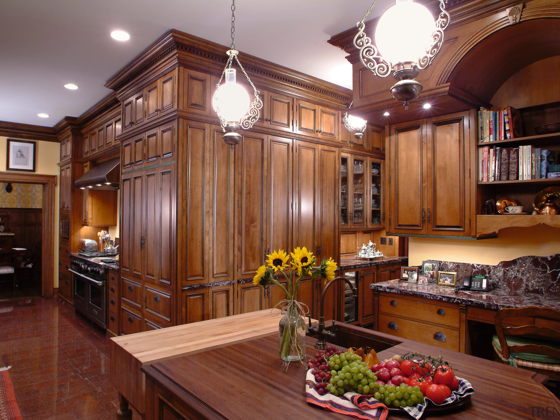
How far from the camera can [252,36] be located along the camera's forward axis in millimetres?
3282

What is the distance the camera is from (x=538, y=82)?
10.1 ft

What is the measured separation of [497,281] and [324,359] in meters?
2.47

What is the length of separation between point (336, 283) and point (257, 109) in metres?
2.67

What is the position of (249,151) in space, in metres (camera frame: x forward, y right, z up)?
(3.80, -0.31, 0.60)

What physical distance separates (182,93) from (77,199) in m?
4.01

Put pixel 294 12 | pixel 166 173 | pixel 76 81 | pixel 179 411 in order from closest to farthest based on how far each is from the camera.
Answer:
pixel 179 411 < pixel 294 12 < pixel 166 173 < pixel 76 81

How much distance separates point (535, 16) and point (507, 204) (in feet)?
4.68

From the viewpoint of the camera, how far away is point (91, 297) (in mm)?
5003

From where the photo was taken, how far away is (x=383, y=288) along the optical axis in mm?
3370

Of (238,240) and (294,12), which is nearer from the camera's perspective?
(294,12)

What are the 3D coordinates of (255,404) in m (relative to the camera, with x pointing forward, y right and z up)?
(1.25, -0.09, -0.66)

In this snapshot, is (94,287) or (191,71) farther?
(94,287)

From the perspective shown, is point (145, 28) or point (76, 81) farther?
point (76, 81)

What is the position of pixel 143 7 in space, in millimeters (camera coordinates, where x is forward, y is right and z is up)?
(2821, -1067, 1578)

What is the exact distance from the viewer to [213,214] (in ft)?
11.6

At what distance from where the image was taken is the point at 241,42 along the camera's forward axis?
3.38 meters

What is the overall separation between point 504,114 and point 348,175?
8.36ft

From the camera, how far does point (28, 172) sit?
6551 mm

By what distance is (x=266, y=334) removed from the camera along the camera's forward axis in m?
2.03

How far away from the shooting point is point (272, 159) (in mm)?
3962

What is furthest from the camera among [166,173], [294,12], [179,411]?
[166,173]

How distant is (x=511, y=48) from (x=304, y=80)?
79.1 inches
